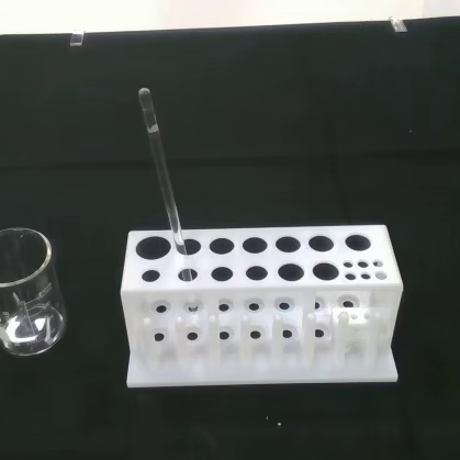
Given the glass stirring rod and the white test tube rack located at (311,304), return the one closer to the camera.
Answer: the glass stirring rod
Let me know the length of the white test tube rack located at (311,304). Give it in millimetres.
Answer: 225 mm
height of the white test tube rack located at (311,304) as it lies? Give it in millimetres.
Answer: 90 mm
